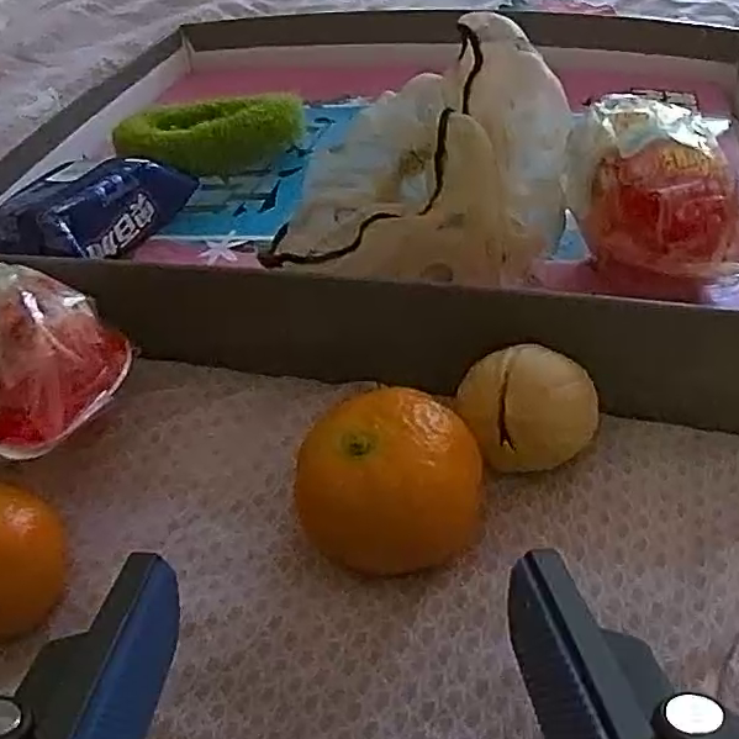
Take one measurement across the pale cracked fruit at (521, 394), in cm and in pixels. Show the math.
Actual size ≈ 3.0 cm
Edges: (496, 352), (565, 465)
Size in pixels = √((565 − 496)² + (465 − 352)²) = 132 px
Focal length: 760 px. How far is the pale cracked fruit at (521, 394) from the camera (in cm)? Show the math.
Distance from the camera = focal length × actual size / size in pixels = 760 × 3.0 / 132 = 17.3 cm
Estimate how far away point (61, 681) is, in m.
0.09
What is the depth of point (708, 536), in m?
0.15
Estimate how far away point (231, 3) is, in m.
0.47
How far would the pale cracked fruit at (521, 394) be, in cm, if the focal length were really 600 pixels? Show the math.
Distance from the camera = focal length × actual size / size in pixels = 600 × 3.0 / 132 = 13.6 cm
